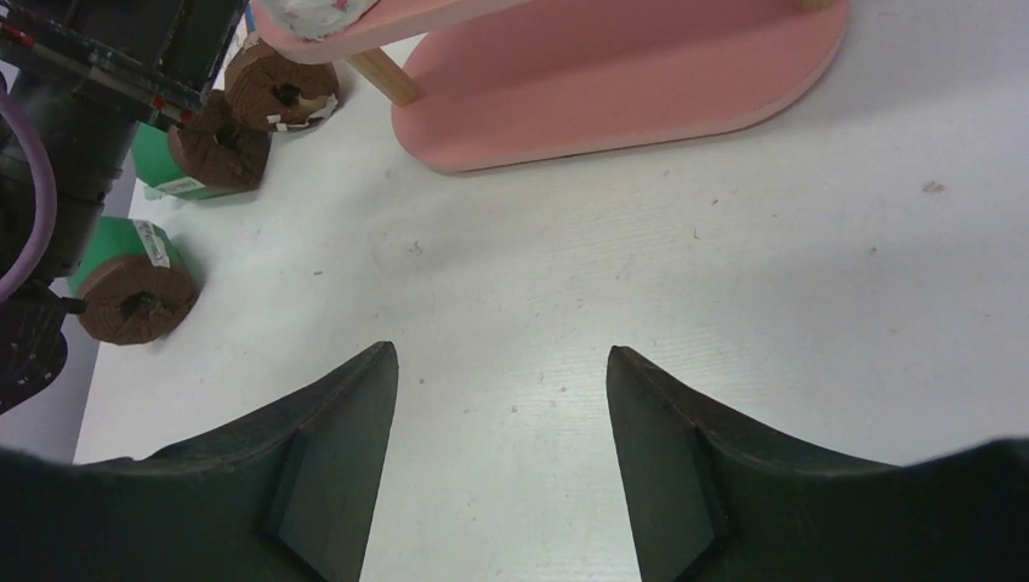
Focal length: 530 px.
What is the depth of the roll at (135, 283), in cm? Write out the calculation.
Real size ≈ 14.2 cm
Opposite edges: (105, 341), (163, 231)
Size in the image = √((163 − 105)² + (341 − 231)²) = 124 px
Depth = focal length × real size / size in the image = 530 × 14.2 / 124 = 60.7 cm
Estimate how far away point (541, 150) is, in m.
0.44
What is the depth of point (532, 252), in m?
0.45
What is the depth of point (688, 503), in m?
0.08
